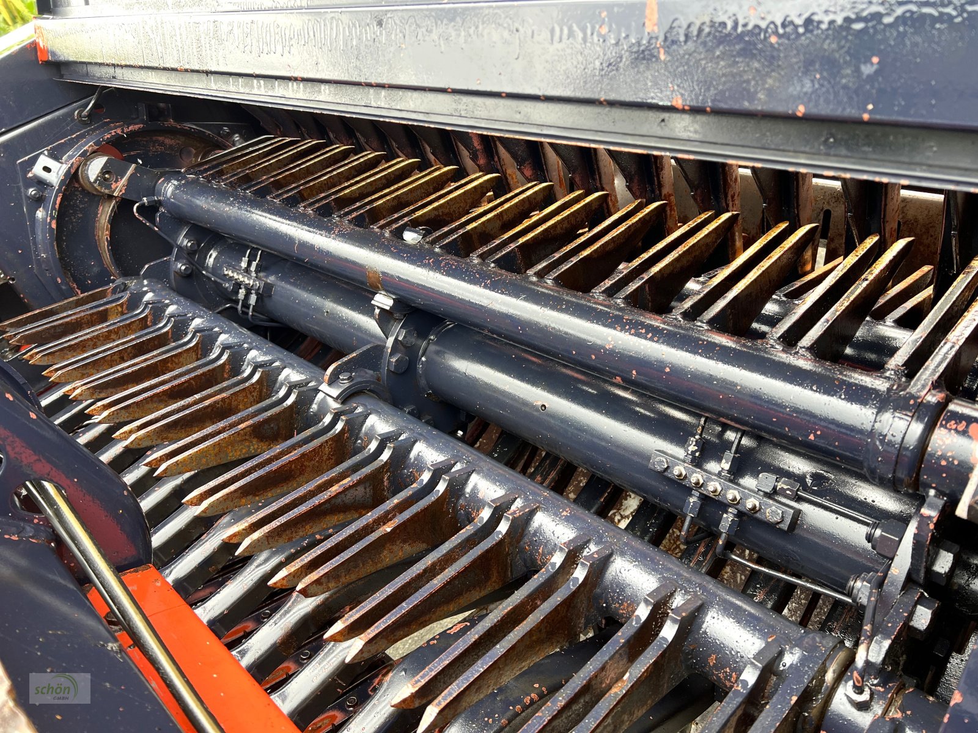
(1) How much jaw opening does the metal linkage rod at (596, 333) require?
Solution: 0.07 metres
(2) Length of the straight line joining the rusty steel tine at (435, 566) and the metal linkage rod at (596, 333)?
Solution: 0.31 metres
